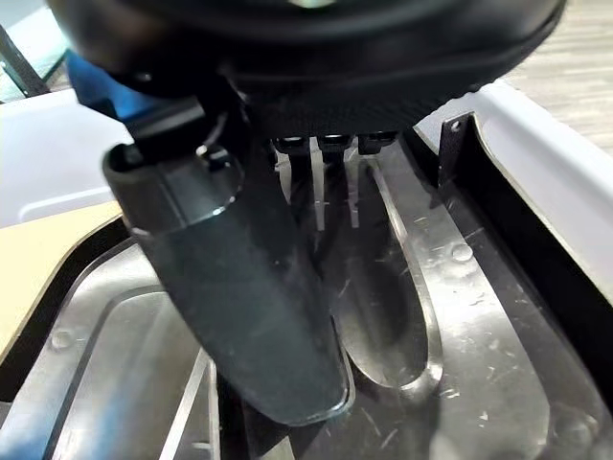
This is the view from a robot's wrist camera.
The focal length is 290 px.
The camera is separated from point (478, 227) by 12 centimetres.
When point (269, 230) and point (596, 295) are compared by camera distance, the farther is point (596, 295).
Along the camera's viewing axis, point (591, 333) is 9 centimetres out.
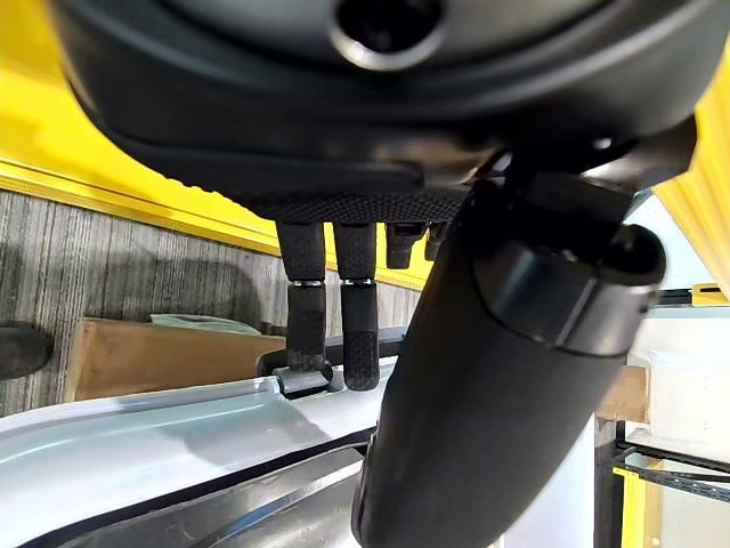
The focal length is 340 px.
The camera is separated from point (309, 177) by 7 centimetres.
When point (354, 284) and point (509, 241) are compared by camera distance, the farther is point (354, 284).
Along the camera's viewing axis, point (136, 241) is 48 centimetres out.
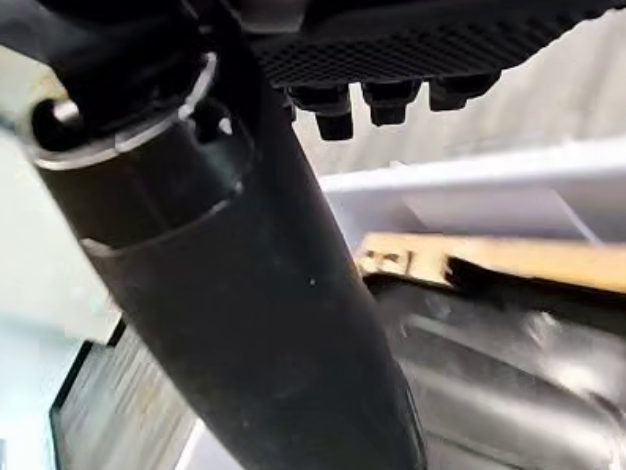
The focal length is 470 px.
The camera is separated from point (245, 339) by 7 centimetres.
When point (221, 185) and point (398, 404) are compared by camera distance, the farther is point (398, 404).
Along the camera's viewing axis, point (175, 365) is 7 centimetres out.
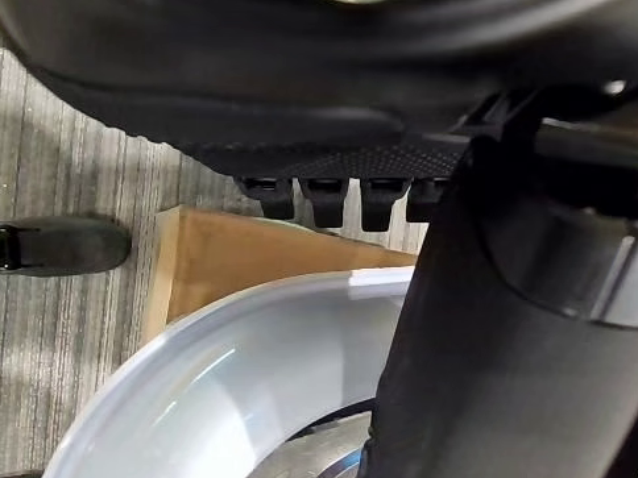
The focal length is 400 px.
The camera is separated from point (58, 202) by 48 centimetres.
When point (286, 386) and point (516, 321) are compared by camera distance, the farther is point (286, 386).
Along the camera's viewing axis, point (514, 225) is 6 centimetres out.
